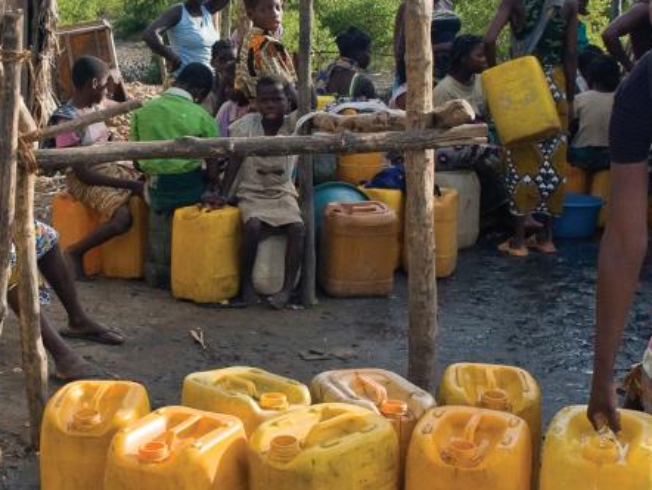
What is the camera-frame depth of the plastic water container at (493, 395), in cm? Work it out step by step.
Edges: (443, 371), (542, 412)
Real size parallel to the image plane ≈ 33.5 cm
Apparent size = √((542 − 443)² + (412 − 371)²) = 107 px
Focal length ≈ 1130 px
Depth = focal length × real size / apparent size = 1130 × 33.5 / 107 = 353.8 cm
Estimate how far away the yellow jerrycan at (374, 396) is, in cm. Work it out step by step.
Edges: (312, 379), (409, 442)
Real size parallel to the image plane ≈ 36.2 cm
Apparent size = √((409 − 312)² + (442 − 379)²) = 116 px
Depth = focal length × real size / apparent size = 1130 × 36.2 / 116 = 352.6 cm
